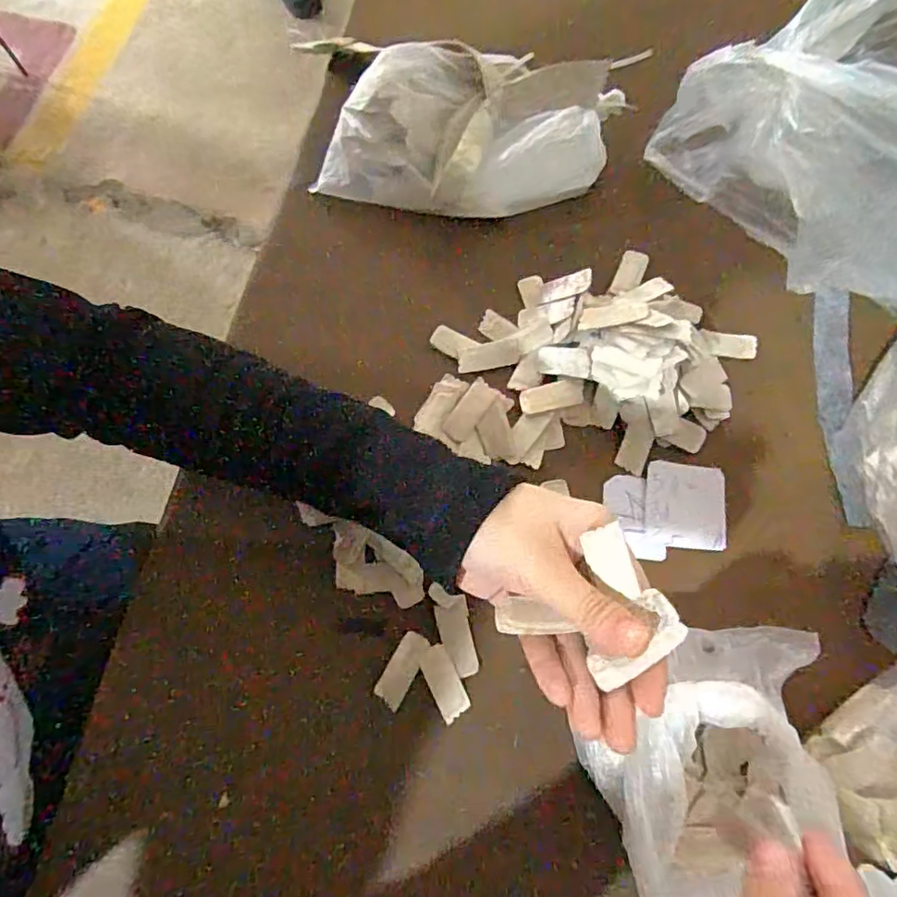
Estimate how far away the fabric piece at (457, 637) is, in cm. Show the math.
Edge pixels: (439, 586), (459, 678)
True span ≈ 5.5 cm
Span in the image = √((459 − 439)² + (678 − 586)²) = 94 px
Focal length ≈ 590 px
Depth = focal length × true span / span in the image = 590 × 5.5 / 94 = 34.5 cm
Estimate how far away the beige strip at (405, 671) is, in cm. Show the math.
Edge pixels: (422, 635), (384, 703)
True span ≈ 4.6 cm
Span in the image = √((422 − 384)² + (703 − 635)²) = 78 px
Depth = focal length × true span / span in the image = 590 × 4.6 / 78 = 34.8 cm
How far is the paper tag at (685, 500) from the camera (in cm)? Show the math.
Edge pixels: (685, 464), (685, 549)
True span ≈ 5.4 cm
Span in the image = 549 − 464 = 85 px
Depth = focal length × true span / span in the image = 590 × 5.4 / 85 = 37.5 cm
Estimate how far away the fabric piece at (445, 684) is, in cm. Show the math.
Edge pixels: (428, 648), (459, 716)
True span ≈ 4.4 cm
Span in the image = √((459 − 428)² + (716 − 648)²) = 75 px
Depth = focal length × true span / span in the image = 590 × 4.4 / 75 = 34.6 cm
